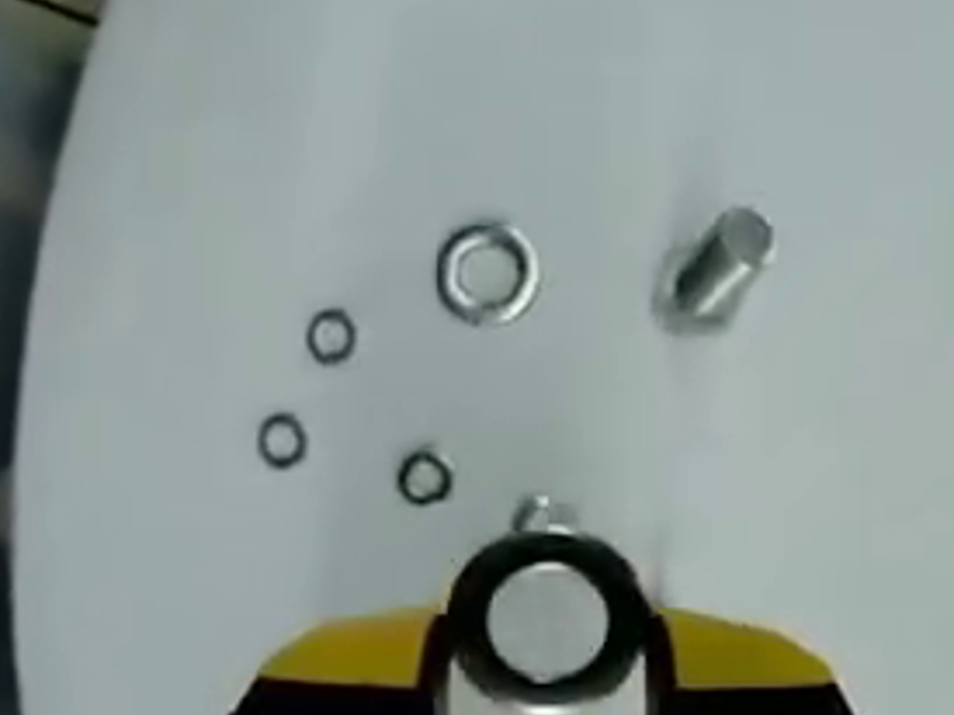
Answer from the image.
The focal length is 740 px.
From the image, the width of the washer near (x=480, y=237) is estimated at 35 mm.
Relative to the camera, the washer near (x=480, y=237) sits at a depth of 258 mm.
